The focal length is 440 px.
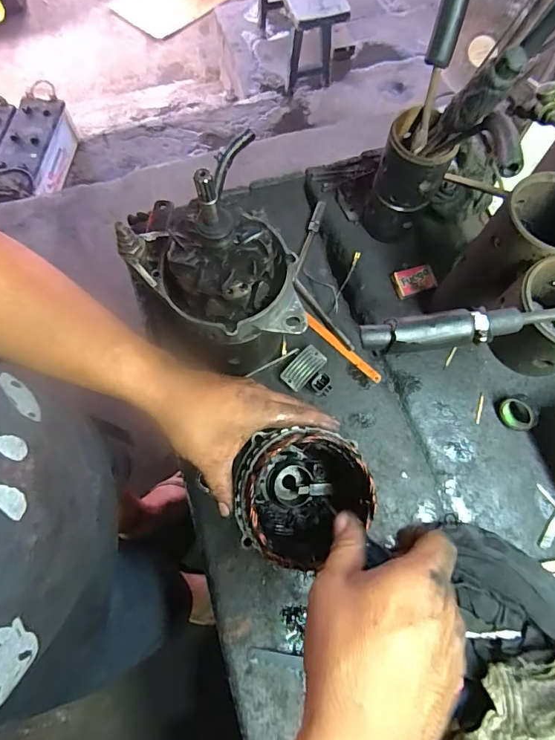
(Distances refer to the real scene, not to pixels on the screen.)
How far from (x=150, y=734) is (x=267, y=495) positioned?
1.05m

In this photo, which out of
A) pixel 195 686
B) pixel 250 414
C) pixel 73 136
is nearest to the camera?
pixel 250 414

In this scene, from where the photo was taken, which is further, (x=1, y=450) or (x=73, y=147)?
(x=73, y=147)

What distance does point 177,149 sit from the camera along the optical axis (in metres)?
2.12

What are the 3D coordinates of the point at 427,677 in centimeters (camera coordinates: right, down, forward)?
(8.0, 15.9, 24.2)

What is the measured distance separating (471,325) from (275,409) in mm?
191

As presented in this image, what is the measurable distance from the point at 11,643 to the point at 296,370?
37.6 centimetres

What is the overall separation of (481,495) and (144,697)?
1.12 meters

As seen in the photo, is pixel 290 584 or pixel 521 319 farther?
pixel 290 584

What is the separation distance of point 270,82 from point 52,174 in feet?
3.90

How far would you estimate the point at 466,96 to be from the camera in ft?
1.19

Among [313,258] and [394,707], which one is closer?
[394,707]

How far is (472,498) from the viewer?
1.751 feet

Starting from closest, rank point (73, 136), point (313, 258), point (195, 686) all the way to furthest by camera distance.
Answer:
point (313, 258) < point (195, 686) < point (73, 136)

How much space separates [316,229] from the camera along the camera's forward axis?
640 millimetres

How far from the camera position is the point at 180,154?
211.3cm

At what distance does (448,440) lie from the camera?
55.2 centimetres

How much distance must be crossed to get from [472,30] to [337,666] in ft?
6.01

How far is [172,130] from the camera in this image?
2089 mm

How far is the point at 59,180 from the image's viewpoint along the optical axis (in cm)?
194.5

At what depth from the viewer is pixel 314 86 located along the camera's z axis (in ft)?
7.07

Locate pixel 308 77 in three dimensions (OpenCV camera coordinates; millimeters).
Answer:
(168, -1522, 2146)

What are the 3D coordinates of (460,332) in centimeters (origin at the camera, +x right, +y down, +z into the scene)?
(14.5, -3.3, 34.0)
